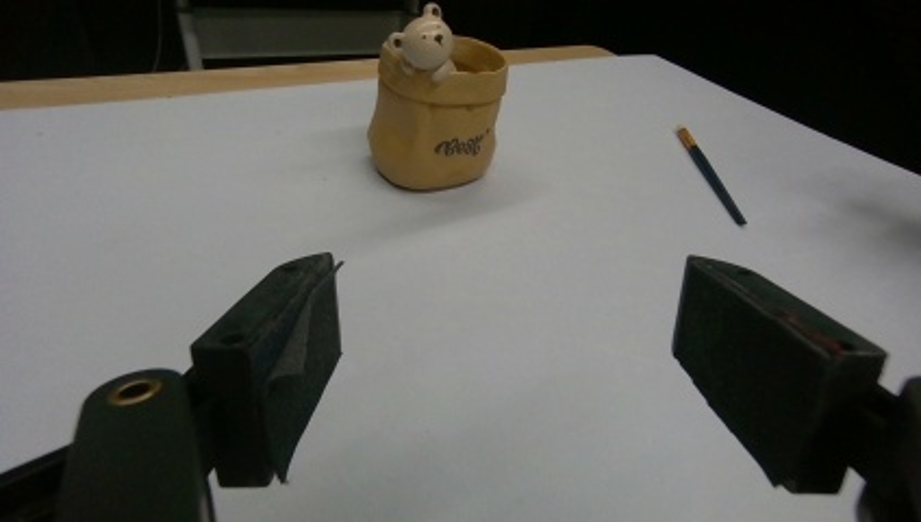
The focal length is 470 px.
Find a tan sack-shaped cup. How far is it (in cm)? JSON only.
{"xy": [435, 114], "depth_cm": 27.3}
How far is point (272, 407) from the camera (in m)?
0.07
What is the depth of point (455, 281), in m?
0.25
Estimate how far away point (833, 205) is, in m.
0.39
